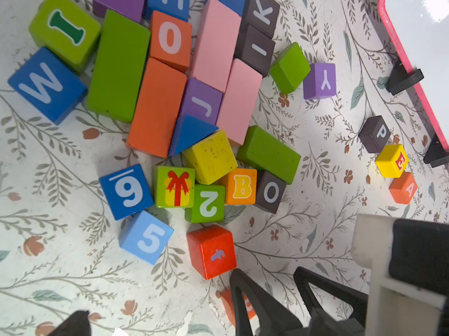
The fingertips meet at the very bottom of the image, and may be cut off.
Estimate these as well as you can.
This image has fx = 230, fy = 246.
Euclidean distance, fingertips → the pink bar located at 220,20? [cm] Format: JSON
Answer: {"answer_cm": 19}
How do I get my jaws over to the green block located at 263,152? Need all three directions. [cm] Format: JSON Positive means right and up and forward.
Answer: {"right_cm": 5, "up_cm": 2, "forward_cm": 14}
